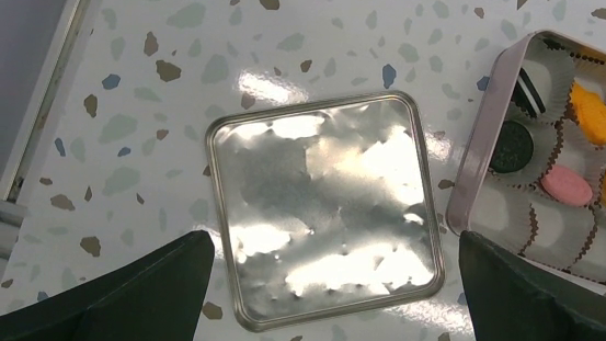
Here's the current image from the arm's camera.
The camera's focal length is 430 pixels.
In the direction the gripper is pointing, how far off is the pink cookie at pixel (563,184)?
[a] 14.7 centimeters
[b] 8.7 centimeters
a
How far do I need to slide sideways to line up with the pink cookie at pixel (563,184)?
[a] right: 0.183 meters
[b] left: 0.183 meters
a
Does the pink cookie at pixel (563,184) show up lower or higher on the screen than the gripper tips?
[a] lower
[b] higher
b
